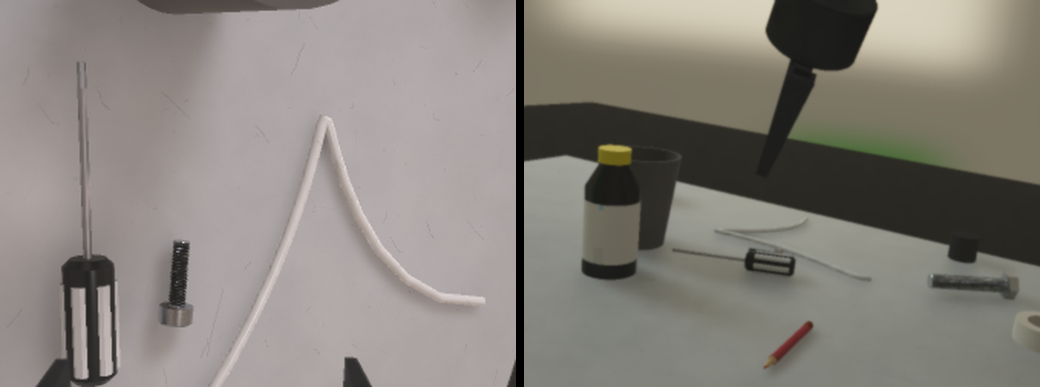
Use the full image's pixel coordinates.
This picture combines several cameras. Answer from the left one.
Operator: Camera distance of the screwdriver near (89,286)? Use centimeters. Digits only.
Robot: 26.4
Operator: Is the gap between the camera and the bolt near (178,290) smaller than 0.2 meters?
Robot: No.
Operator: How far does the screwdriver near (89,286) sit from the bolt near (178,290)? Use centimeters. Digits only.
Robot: 4.4
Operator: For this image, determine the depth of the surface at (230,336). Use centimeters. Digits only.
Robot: 31.9
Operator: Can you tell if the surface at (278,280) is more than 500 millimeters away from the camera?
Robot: No.
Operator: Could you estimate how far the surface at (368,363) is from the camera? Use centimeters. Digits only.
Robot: 35.8
